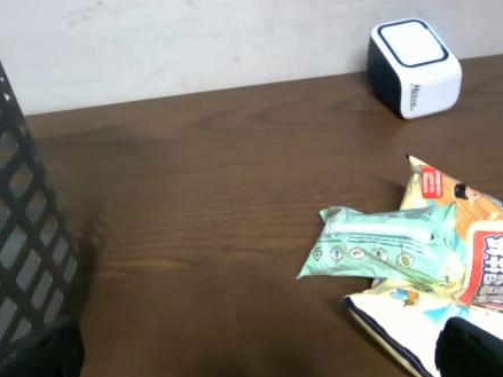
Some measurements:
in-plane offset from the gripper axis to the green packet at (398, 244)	Right by 11 centimeters, down by 8 centimeters.
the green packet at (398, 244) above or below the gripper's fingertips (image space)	Above.
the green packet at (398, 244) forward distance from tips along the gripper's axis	17 centimeters.
